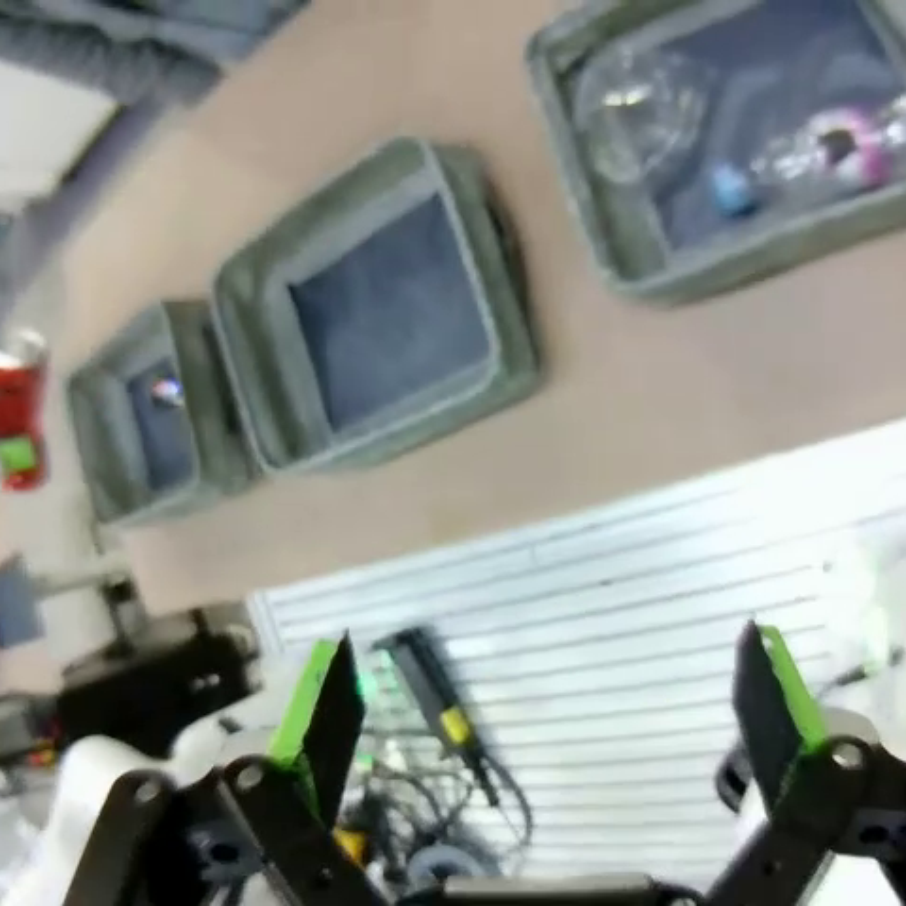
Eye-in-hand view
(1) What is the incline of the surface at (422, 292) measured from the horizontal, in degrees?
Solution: ~0 deg
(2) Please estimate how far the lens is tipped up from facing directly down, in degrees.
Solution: ~35 deg
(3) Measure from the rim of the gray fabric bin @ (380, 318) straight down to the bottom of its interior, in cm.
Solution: ~7.2 centimeters
